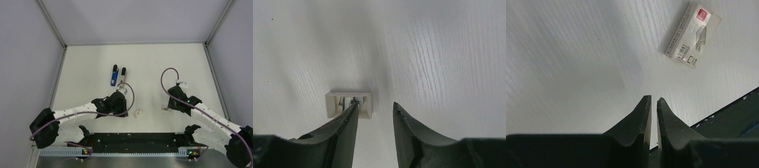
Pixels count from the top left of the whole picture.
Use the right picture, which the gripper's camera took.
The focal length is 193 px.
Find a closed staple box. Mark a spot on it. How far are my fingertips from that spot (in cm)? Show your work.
Where the fingertips would meet: pixel (653, 102), depth: about 14.9 cm
Closed staple box: pixel (692, 34), depth: about 17.0 cm
Ahead = object depth - fingertip depth = 17.0 - 14.9 = 2.1 cm
Right of the fingertips: about 3.5 cm
Down from the fingertips: about -5.7 cm
Total distance = sqrt(ahead^2 + right^2 + down^2) = sqrt(2.1^2 + 3.5^2 + (-5.7)^2) = 7.0 cm
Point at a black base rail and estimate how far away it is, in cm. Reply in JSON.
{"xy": [757, 111], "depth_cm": 28.1}
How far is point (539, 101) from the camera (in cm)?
15.5
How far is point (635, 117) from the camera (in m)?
0.100
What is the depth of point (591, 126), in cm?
18.3
